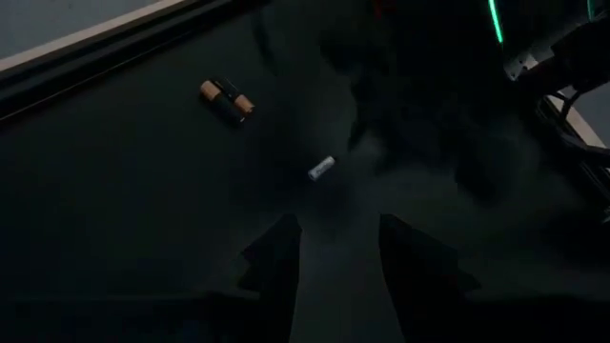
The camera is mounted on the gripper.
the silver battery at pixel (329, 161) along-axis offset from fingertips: 222 millimeters
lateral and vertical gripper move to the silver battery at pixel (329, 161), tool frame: right by 13 millimeters / down by 45 millimeters
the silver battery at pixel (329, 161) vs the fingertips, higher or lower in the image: higher
